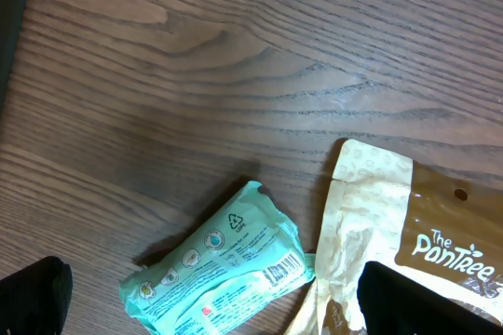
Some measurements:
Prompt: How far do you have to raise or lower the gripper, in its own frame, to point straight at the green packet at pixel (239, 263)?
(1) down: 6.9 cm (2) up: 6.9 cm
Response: 1

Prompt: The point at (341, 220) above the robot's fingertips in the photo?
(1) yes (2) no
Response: 1

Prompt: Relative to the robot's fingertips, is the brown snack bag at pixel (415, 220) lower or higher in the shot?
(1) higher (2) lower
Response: 1

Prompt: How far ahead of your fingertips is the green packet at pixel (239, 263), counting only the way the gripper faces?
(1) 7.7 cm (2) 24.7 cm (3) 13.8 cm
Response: 1

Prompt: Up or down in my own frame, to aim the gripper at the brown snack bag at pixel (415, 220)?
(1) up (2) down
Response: 2

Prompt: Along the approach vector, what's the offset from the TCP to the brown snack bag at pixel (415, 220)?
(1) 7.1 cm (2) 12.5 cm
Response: 1

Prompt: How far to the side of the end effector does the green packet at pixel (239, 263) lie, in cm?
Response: Right: 1.9 cm.

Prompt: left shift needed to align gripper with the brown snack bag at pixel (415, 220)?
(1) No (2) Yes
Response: 1

